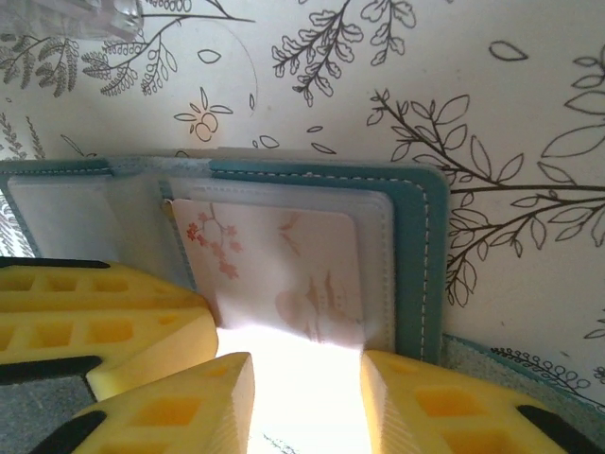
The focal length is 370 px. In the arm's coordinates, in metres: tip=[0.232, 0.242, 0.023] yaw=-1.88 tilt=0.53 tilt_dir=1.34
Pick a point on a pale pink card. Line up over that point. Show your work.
Pale pink card: at (284, 265)
Where the gripper would land: (322, 350)
Offset right in the picture ≈ -0.010 m
Offset up in the picture ≈ 0.025 m
Picture right, in the arm's axes = (cos(yaw), sin(yaw)) = (cos(-1.88), sin(-1.88)) = (-0.304, -0.953)
Picture up, in the arm's axes = (-sin(yaw), cos(yaw)) = (0.953, -0.304)
Move = offset right × picture right + offset up × picture up = -0.010 × (-0.304, -0.953) + 0.025 × (0.953, -0.304) = (0.027, 0.002) m
Target = tip + move = (0.232, 0.242) + (0.027, 0.002) = (0.259, 0.244) m
Length of the move = √(0.027² + 0.002²) = 0.027 m
Lined up already (within 0.02 m)? 0.027 ≥ 0.02, so no
